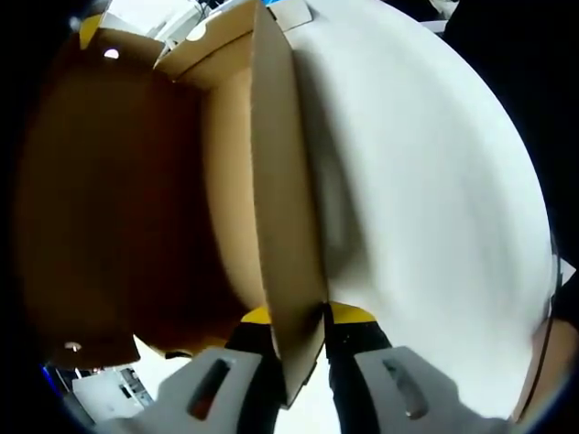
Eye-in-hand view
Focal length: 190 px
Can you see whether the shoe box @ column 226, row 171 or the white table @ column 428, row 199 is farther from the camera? The shoe box is deeper.
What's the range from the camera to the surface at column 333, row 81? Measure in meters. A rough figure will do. The depth is 0.15 meters.
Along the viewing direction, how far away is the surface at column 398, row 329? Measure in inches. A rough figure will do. I'd estimate 4 inches.
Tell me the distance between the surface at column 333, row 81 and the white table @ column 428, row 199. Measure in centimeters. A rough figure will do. approx 13 centimeters
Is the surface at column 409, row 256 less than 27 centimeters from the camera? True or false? True.
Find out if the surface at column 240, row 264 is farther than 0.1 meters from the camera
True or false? True.
